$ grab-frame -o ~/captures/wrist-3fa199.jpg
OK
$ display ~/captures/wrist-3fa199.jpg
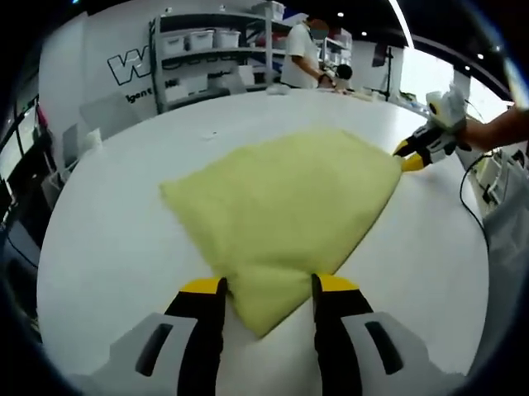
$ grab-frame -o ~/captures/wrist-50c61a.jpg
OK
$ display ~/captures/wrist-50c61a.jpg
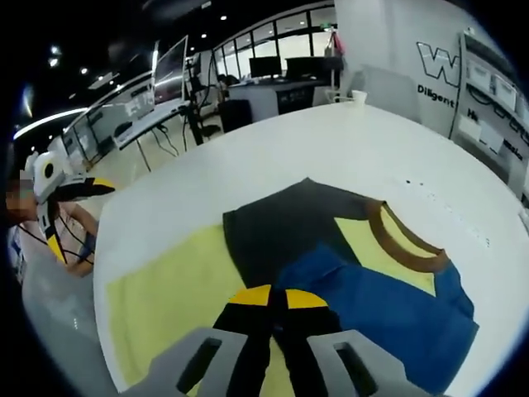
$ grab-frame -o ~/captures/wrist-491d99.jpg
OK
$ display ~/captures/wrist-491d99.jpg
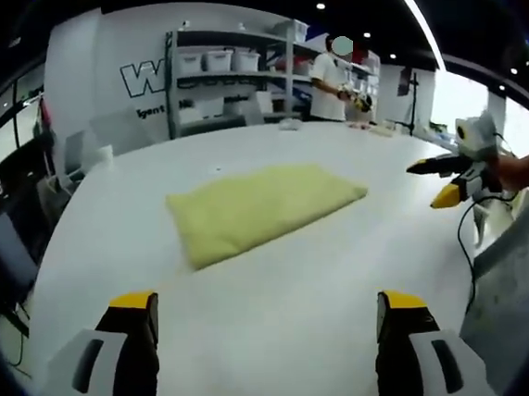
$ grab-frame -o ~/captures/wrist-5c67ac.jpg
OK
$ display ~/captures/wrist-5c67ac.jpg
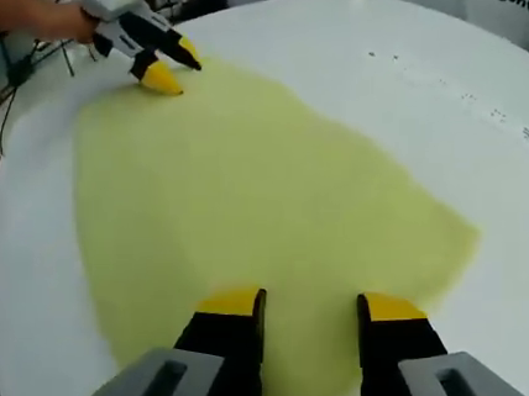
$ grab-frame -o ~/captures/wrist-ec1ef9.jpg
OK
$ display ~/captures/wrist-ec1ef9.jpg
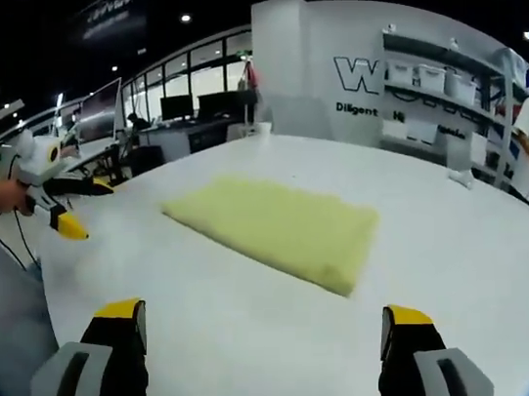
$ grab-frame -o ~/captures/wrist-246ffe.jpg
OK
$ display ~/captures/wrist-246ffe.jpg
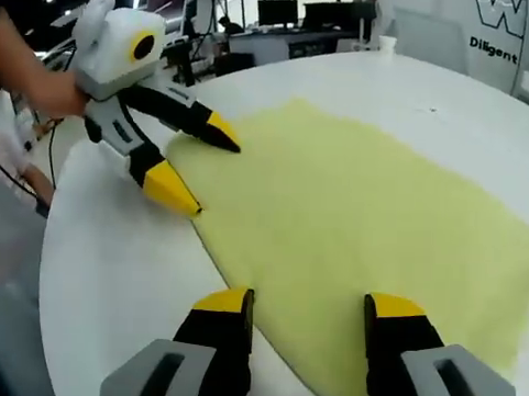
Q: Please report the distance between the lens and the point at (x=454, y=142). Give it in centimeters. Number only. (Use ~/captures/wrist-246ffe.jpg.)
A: 22
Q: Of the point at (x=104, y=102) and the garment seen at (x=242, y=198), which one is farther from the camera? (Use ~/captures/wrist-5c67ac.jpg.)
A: point at (x=104, y=102)
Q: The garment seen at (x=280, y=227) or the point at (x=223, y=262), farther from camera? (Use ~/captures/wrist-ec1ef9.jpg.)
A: garment seen at (x=280, y=227)
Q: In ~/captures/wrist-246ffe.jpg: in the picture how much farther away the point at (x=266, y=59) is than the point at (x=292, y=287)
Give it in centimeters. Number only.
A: 193
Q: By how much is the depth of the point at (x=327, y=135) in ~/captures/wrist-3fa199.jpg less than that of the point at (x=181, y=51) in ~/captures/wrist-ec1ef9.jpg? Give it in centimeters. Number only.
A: 315
